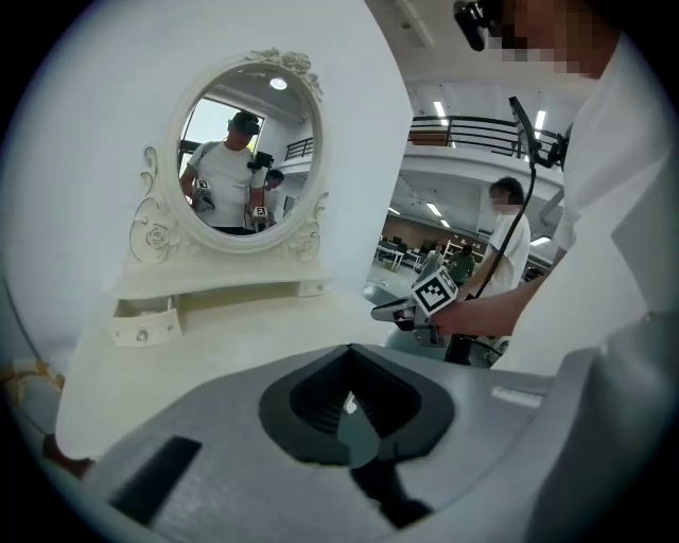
Prompt: What's the camera's distance to point 438,147?
Response: 262 cm

Prompt: What distance is point 479,187 from the camera at?
Response: 269 cm

Prompt: depth from camera for point 425,198
Response: 470 cm

Prompt: need distance point 479,187 to point 305,278
Response: 425 cm

